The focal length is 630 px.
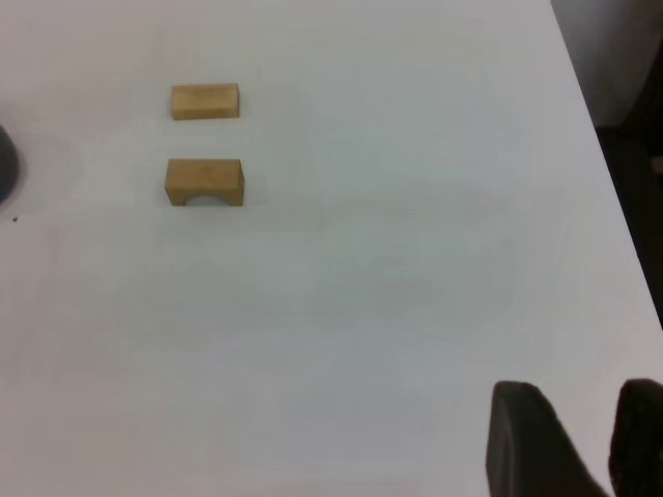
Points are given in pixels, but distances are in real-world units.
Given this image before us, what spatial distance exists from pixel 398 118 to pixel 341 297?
190mm

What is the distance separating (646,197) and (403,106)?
515 mm

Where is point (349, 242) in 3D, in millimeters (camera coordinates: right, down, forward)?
(20, -10, 525)

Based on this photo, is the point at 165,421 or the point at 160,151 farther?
the point at 160,151

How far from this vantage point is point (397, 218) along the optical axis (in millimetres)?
537

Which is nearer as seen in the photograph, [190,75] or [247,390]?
[247,390]

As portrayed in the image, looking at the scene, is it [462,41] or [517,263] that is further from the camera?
[462,41]

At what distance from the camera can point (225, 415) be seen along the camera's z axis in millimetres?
458

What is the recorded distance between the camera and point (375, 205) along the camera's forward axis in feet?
1.781

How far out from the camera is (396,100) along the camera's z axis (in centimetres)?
59.6

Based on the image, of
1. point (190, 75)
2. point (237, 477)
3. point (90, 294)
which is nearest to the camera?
point (237, 477)

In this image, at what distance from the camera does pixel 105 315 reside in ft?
1.615

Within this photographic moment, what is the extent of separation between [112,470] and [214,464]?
0.070 metres

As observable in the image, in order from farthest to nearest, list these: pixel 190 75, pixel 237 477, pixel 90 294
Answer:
1. pixel 190 75
2. pixel 90 294
3. pixel 237 477

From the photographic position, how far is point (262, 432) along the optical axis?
0.453 meters

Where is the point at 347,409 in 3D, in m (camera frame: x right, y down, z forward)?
(0.016, 0.114, 0.461)

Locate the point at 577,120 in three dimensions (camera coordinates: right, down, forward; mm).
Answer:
(233, -124, 589)

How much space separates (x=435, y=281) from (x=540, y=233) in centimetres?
10.2

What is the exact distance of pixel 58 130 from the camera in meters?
0.574

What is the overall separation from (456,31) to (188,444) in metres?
0.467

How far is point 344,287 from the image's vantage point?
0.507 meters

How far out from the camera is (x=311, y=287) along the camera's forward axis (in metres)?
0.506

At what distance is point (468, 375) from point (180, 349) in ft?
0.717
